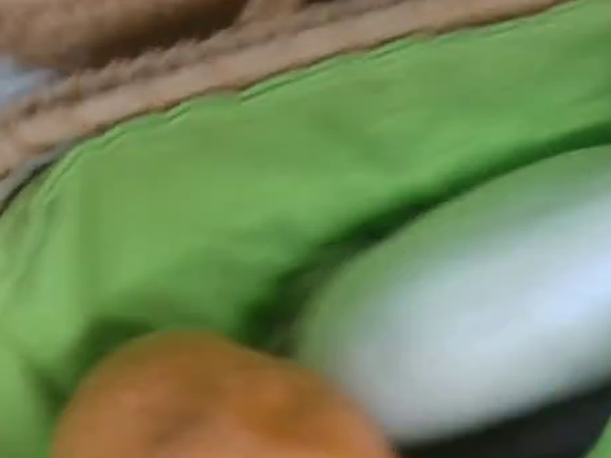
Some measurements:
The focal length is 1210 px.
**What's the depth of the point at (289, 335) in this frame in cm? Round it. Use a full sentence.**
The camera sees the point at (289, 335) at a depth of 30 centimetres.

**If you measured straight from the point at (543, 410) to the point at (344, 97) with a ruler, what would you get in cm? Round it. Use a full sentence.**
As the crow flies, the point at (543, 410) to the point at (344, 97) is 9 centimetres.

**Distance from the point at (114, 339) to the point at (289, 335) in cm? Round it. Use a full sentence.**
The actual distance between the point at (289, 335) and the point at (114, 339) is close to 4 centimetres.

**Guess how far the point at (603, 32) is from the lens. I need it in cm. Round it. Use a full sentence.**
The camera sees the point at (603, 32) at a depth of 24 centimetres.

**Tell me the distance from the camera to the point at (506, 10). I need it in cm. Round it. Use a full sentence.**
Measured from the camera, the point at (506, 10) is 23 centimetres away.

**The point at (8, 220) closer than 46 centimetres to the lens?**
Yes

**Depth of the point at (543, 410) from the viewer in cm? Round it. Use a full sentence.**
From where the picture was taken, the point at (543, 410) is about 27 centimetres away.

